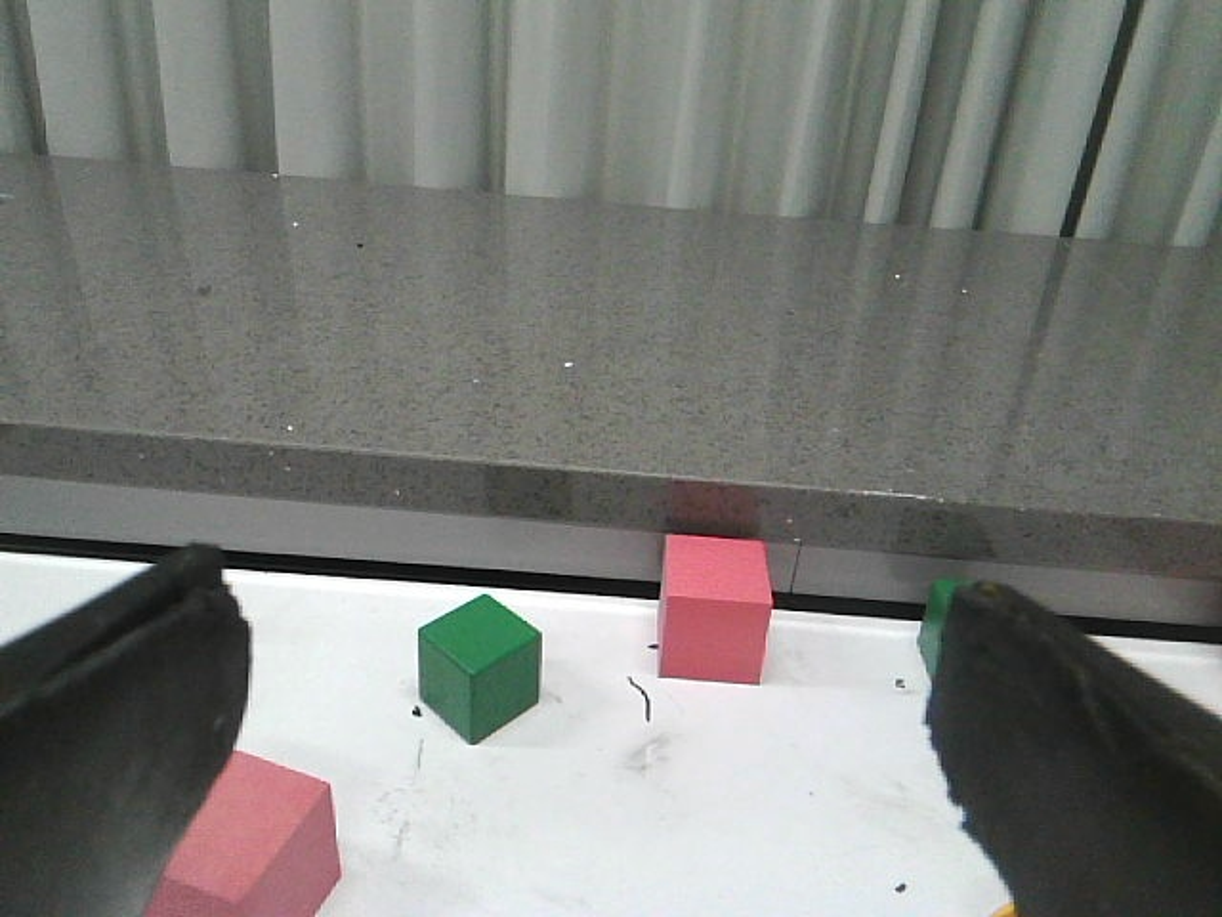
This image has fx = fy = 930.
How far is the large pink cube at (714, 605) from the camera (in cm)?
53.4
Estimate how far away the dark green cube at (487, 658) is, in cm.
51.4
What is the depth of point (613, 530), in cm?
58.9
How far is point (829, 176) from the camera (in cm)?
112.4
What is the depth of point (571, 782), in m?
0.473
